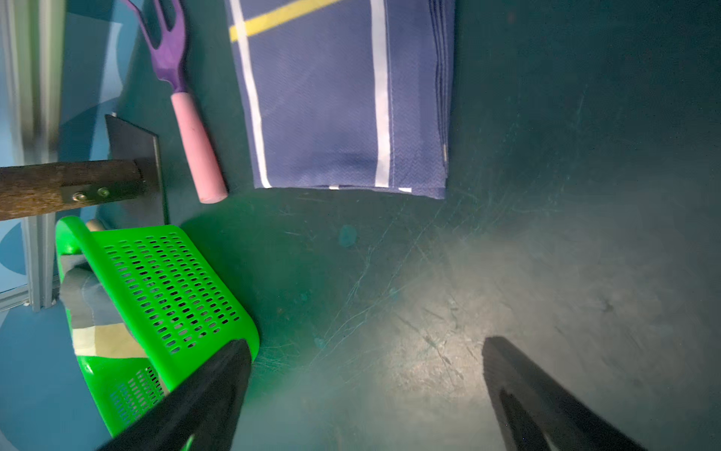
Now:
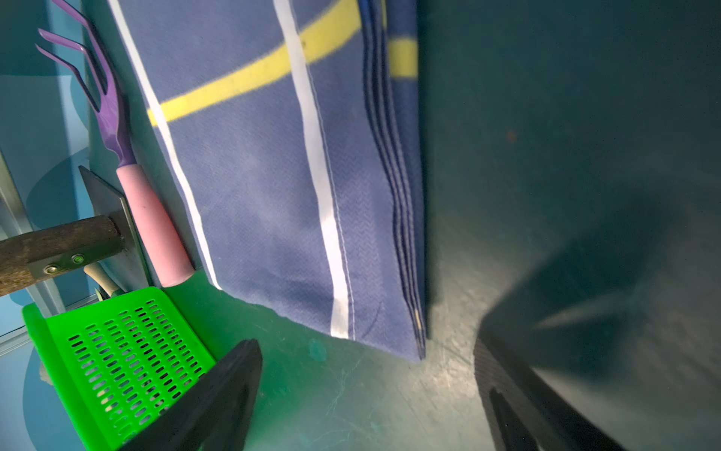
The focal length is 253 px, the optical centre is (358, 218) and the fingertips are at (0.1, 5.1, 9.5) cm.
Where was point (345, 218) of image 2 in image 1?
[396, 88]
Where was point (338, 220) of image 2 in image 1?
[390, 91]
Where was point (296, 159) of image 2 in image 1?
[362, 49]
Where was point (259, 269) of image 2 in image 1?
[312, 154]
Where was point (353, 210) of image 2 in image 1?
[403, 81]
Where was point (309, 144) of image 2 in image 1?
[375, 35]
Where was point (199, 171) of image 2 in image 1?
[269, 76]
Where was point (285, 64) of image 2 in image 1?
out of view
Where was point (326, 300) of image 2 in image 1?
[372, 162]
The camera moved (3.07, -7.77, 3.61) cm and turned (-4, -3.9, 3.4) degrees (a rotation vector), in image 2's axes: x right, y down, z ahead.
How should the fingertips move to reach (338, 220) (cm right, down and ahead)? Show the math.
In image 1: (390, 91)
Lens distortion: small, but non-square pixels can throw off triangulation
Depth ≈ 10.0 cm
Right of the camera = (x - centre x) × depth / focal length = (338 - 358) × 10.0 / 253 = -0.8 cm
Down from the camera = (y - centre y) × depth / focal length = (220 - 218) × 10.0 / 253 = 0.1 cm
Offset = (right, down, depth) - fingertips = (-0.8, 0.1, 10.0) - (0.1, 5.1, 9.5) = (-0.9, -5.0, 0.5) cm
Between the fingers? no
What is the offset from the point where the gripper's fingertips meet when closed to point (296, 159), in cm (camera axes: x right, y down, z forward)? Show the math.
In image 1: (362, 49)
Lens distortion: small, but non-square pixels can throw off triangulation
Depth ≈ 10.1 cm
Right of the camera ≈ -2.5 cm
Down from the camera ≈ -2.2 cm
Offset = (right, down, depth) - fingertips = (-2.5, -2.2, 10.1) - (0.1, 5.1, 9.5) = (-2.6, -7.3, 0.6) cm
Between the fingers? no
